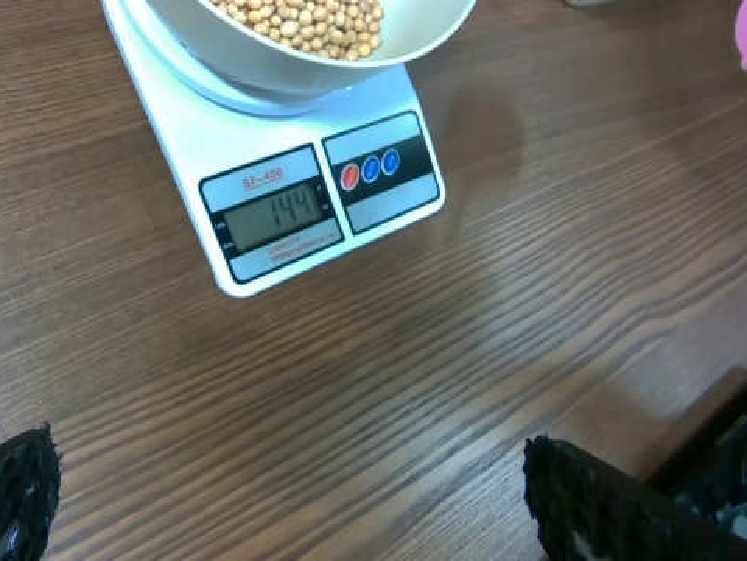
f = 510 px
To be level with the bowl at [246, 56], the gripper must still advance 5.4 inches.
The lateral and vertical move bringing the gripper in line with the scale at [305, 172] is 0.0 inches right and 0.3 inches up.
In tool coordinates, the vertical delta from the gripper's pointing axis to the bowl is 2.5 inches up.
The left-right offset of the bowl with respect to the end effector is 0.8 inches left.
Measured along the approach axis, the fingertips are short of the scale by 7.6 inches.
